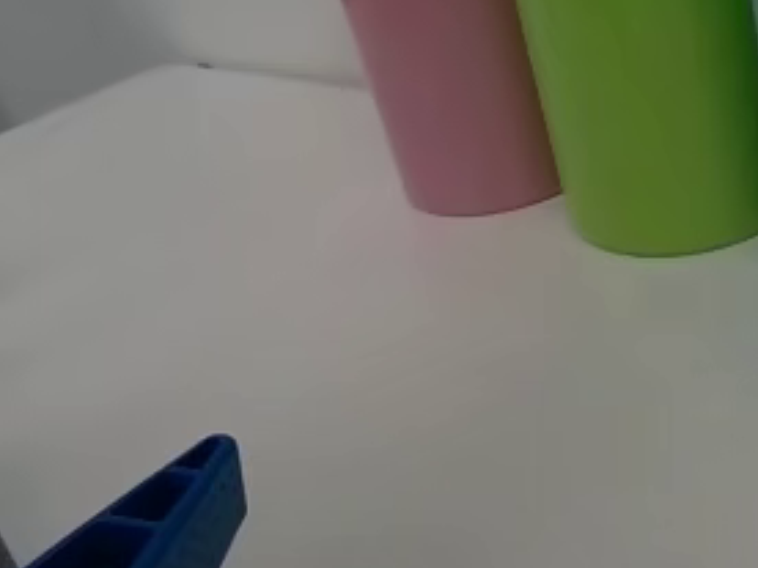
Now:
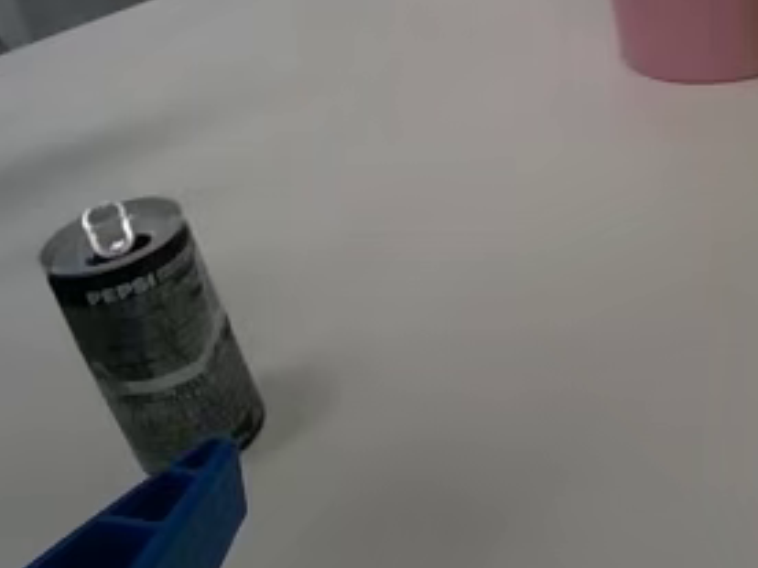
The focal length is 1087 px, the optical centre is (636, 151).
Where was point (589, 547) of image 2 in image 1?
out of view
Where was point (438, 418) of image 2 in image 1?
out of view
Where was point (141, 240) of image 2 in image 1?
out of view
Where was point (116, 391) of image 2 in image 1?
out of view
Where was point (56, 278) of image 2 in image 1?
out of view
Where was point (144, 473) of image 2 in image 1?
out of view
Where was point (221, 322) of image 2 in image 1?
out of view
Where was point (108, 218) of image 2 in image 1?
out of view
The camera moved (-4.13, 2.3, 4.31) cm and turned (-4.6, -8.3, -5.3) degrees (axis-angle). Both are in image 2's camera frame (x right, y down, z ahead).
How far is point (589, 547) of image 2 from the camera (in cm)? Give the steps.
Match in image 1: out of view, so can't triangulate
Estimated depth: about 36.5 cm
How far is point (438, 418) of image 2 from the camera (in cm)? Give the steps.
Match in image 1: out of view, so can't triangulate
Estimated depth: about 43.6 cm
